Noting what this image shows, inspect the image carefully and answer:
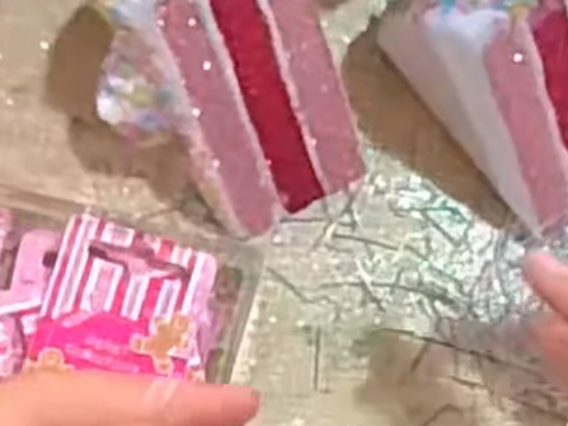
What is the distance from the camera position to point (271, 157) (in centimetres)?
32.4

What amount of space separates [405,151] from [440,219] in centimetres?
2.4

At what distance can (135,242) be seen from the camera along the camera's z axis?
1.031ft

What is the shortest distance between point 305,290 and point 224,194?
0.042 meters

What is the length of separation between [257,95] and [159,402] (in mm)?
118

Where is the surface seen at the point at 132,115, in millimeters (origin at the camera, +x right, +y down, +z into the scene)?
(-43, -27, 310)

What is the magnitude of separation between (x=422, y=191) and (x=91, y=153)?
0.343ft

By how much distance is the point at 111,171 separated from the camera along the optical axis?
339 mm

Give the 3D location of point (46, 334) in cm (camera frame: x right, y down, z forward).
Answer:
(-6.8, 3.5, 30.9)

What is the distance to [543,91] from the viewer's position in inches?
12.05

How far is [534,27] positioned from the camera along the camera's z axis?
29.4 cm

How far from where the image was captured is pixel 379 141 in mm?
350

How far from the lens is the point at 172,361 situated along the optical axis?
0.313m

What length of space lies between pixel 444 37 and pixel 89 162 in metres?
0.115

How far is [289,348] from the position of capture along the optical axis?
0.337 meters

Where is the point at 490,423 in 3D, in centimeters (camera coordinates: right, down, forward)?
(6.5, 6.7, 33.9)

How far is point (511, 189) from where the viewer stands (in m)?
0.332

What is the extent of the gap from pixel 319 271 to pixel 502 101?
7.8 centimetres
